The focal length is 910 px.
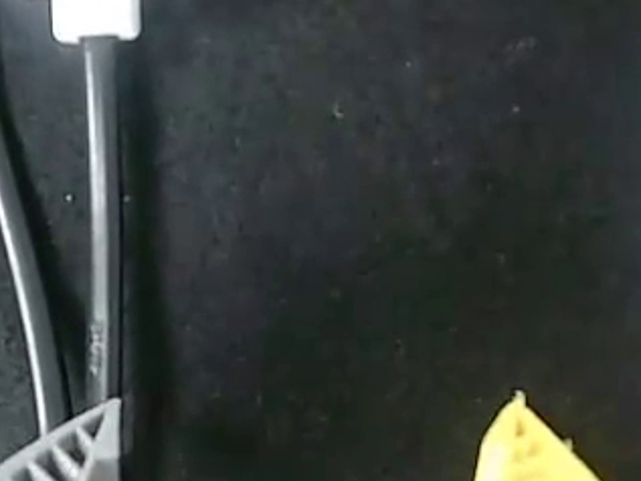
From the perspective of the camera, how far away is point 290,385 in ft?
0.415

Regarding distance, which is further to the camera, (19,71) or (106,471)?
(19,71)

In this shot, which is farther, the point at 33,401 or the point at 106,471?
the point at 33,401

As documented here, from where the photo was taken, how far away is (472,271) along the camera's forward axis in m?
0.124

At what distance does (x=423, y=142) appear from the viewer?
0.408ft

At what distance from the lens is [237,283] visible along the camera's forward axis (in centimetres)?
12.7

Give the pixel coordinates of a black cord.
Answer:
[102,279]

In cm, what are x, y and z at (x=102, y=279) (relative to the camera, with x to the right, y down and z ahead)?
(-3.0, 0.5, 12.4)

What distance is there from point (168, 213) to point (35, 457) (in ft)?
0.130

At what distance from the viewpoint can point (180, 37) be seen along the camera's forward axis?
12.7 centimetres

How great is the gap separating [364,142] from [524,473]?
0.047m

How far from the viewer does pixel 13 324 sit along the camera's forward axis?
5.12 inches

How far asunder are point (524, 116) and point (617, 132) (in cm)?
1.1

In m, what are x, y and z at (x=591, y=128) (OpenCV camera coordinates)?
(0.034, -0.014, 0.123)

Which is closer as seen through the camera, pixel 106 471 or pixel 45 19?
pixel 106 471

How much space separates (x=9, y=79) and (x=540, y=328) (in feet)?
0.267

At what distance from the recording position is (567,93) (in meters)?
0.123

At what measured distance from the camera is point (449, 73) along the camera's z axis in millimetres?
124
